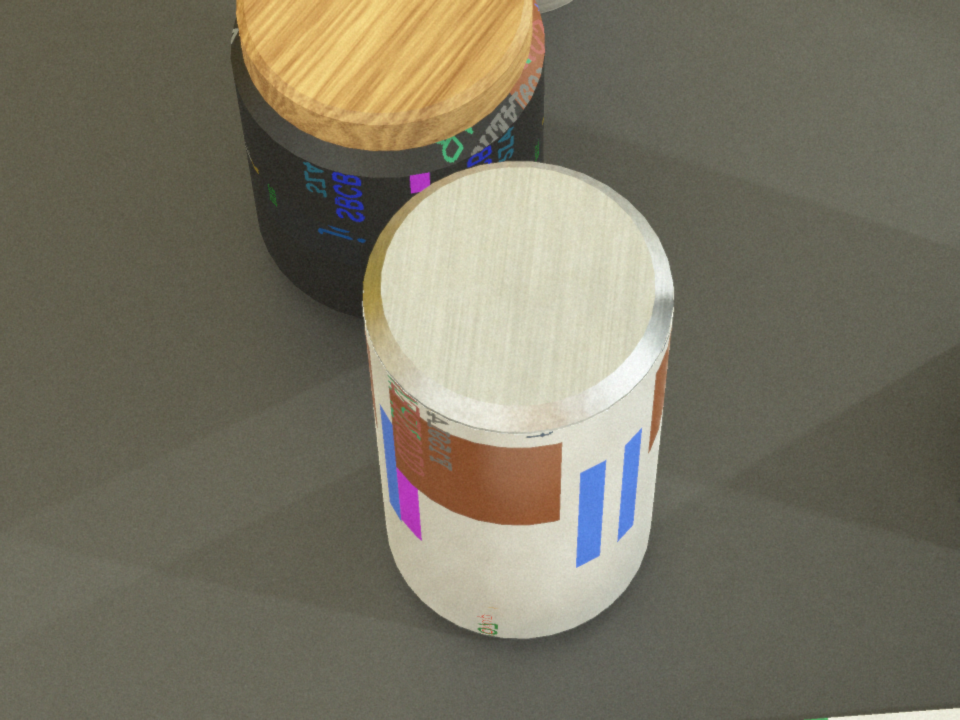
### Where along the depth axis is the can at x=518, y=393, counting from the camera?
Around 54.6 centimeters.

### In this picture, how far from the camera is the surface at x=496, y=45?
The camera is 61.8 centimeters from the surface at x=496, y=45.

### Give the depth of the surface at x=524, y=443 relative to the camera.
About 55.1 centimeters.

### Figure out whether the surface at x=602, y=268 or the surface at x=362, y=254 is nearer the camera.
That's the surface at x=602, y=268.

### Could you estimate how far the surface at x=400, y=376 is from the camera?
Approximately 55.2 centimeters.

### What distance is the surface at x=450, y=292 from the camera at?
55.8 centimeters, roughly.

### Find the depth of the surface at x=365, y=545.
66.4 centimeters.

### Distance from the surface at x=450, y=292 to the can at x=518, y=393?
roughly 2.8 centimeters

